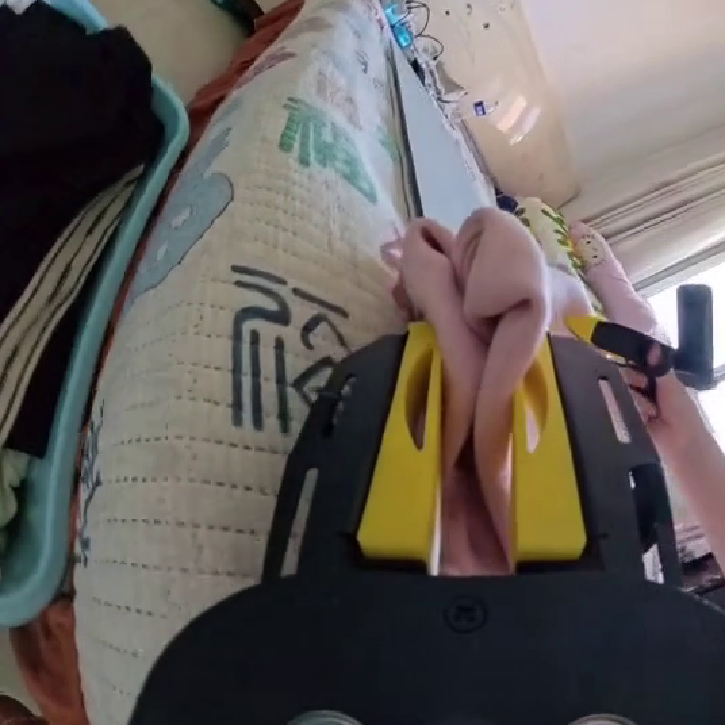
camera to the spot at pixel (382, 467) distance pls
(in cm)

I'd say 8 centimetres.

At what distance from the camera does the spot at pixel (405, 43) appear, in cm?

Roughly 124 centimetres.

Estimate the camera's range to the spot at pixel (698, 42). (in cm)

Close to 124 centimetres.

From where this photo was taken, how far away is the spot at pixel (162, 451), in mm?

138 millimetres, roughly.

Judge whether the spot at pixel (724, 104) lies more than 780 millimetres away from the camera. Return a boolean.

true

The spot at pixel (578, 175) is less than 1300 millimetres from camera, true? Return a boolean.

false

